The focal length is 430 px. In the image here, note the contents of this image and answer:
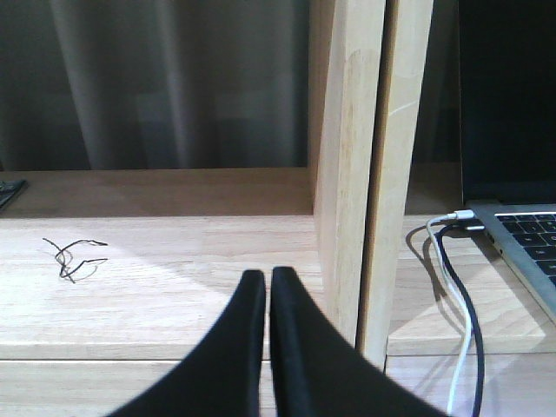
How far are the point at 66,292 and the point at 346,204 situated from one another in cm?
24.9

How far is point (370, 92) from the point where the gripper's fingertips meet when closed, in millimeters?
141

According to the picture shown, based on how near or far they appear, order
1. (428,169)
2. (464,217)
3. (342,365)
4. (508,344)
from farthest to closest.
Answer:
(428,169) > (464,217) > (508,344) > (342,365)

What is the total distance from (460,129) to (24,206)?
489mm

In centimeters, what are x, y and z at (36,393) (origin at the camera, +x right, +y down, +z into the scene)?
(-17.9, 15.7, 33.4)

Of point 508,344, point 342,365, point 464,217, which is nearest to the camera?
point 342,365

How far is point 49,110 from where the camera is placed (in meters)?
0.62

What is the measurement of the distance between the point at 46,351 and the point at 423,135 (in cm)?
51.1

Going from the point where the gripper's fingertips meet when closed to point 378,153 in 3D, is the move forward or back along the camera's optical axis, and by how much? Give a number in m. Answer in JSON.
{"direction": "forward", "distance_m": 0.123}

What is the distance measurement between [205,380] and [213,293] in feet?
0.96

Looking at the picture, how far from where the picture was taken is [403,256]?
0.39 metres

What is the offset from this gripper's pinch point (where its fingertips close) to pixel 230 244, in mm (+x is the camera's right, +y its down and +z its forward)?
(-37, 22, 292)

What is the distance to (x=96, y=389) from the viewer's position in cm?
33.0

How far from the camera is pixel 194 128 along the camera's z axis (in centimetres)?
62.6

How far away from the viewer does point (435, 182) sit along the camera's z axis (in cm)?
52.0

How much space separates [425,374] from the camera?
322mm

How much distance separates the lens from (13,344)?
1.021 feet

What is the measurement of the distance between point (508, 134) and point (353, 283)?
0.29m

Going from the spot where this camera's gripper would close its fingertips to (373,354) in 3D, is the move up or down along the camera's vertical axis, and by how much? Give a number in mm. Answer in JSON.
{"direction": "down", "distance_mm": 88}

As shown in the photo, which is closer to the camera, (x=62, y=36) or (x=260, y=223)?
(x=260, y=223)

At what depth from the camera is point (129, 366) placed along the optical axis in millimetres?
317

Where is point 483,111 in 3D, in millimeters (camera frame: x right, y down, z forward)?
(222, -82, 450)

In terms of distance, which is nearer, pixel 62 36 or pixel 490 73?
pixel 490 73

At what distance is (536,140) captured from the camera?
45.0 cm

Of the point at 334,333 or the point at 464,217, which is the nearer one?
the point at 334,333

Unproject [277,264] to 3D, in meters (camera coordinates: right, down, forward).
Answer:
(0.008, 0.066, 0.383)

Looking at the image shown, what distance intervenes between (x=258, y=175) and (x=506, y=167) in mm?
282
